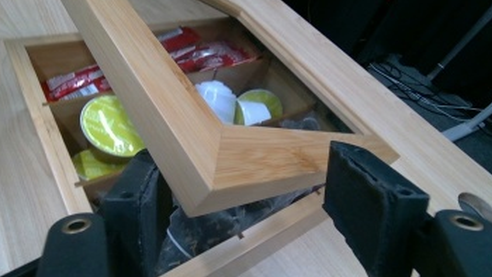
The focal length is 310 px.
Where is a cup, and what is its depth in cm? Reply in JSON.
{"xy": [215, 93], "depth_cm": 25.4}
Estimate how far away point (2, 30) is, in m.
0.349
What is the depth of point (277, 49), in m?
0.313
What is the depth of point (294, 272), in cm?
25.0
